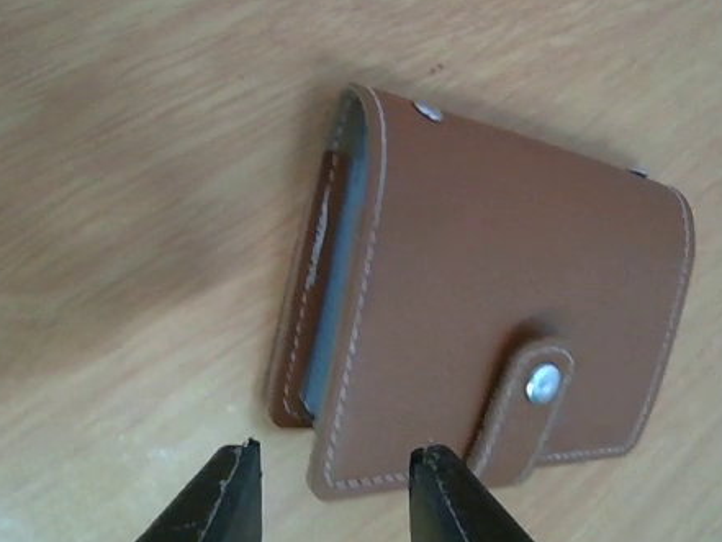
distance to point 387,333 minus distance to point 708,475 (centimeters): -11.5
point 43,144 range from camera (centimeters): 10.2
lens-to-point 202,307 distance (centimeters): 12.2
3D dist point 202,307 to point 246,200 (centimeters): 2.2
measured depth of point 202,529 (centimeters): 6.7
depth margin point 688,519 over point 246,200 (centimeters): 11.6
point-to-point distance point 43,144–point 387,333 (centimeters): 6.9
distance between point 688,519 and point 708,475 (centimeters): 1.7
